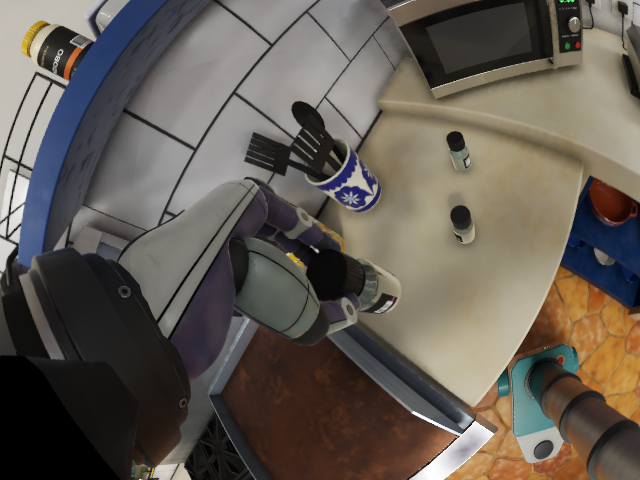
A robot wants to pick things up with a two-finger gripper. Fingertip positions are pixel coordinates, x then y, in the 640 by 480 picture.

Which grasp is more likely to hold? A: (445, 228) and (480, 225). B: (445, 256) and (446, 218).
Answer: A

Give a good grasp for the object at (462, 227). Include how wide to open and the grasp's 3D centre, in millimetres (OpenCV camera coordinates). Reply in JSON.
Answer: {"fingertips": [[447, 226], [476, 217]], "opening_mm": 58, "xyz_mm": [259, -33, 388]}

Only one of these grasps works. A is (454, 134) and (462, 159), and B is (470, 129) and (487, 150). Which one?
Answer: A

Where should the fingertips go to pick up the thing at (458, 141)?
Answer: [[445, 150], [469, 144]]

